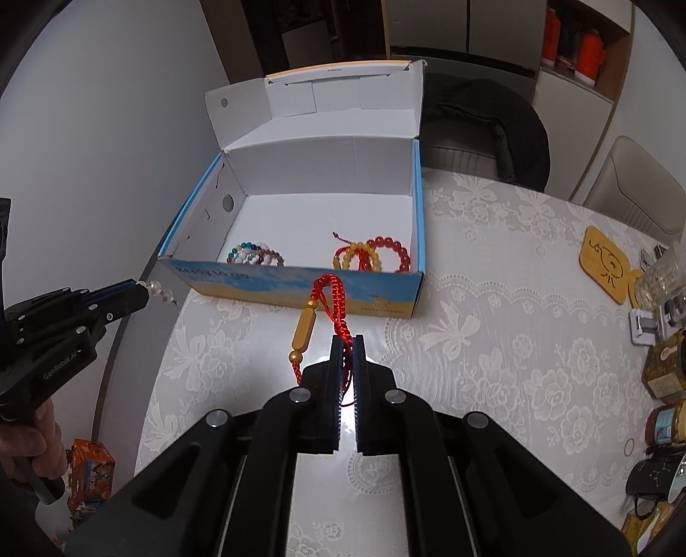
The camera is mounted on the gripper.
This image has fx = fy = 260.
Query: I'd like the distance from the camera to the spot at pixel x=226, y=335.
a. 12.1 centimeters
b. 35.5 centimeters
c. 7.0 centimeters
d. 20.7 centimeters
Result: b
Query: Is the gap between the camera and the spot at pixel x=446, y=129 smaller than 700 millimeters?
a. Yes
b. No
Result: a
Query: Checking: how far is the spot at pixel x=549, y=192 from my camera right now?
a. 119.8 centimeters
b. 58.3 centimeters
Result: a
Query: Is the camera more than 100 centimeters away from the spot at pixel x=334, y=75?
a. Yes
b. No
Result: b
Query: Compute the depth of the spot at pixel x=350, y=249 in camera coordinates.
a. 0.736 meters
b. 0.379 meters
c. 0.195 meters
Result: b
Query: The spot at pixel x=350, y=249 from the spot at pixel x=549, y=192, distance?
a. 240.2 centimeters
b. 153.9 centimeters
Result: b
